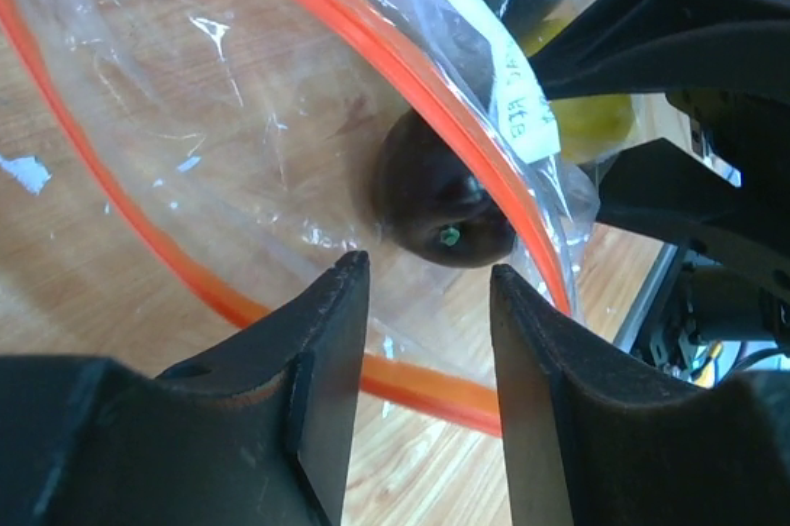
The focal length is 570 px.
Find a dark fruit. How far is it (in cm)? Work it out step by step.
Location: (432, 206)
Edge pixels: (382, 150), (484, 264)
Size in pixels = √((484 - 382)² + (264 - 150)²) = 153 px
Actual size ≈ 5.8 cm
Depth = focal length × actual size / size in pixels = 570 × 5.8 / 153 = 21.6 cm
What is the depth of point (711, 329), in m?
0.442
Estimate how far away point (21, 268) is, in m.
0.134
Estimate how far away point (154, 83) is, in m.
0.165
